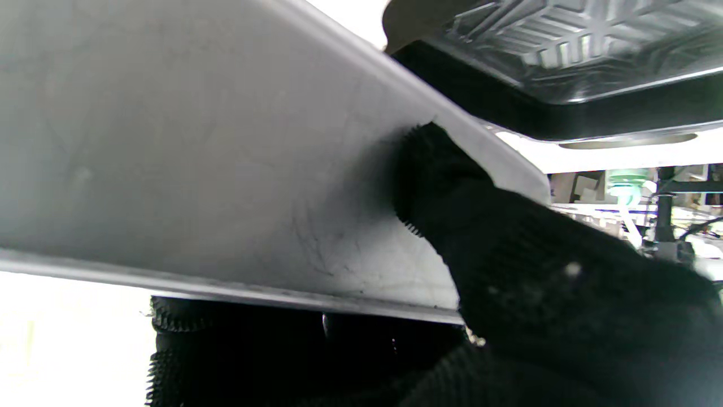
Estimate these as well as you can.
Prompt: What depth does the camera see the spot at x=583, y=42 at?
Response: Maybe 294 millimeters.

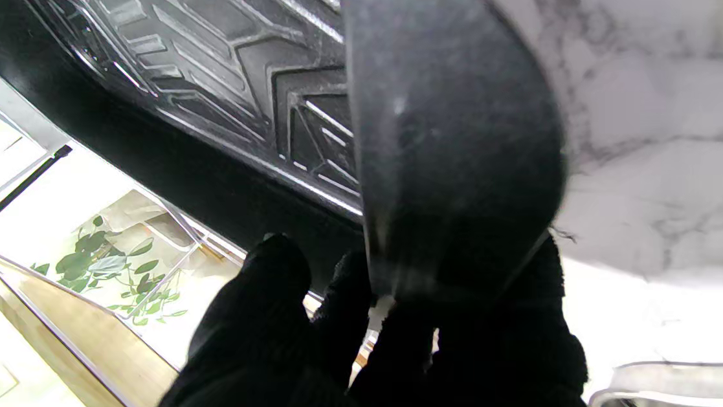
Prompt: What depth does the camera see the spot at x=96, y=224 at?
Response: Maybe 941 millimeters.

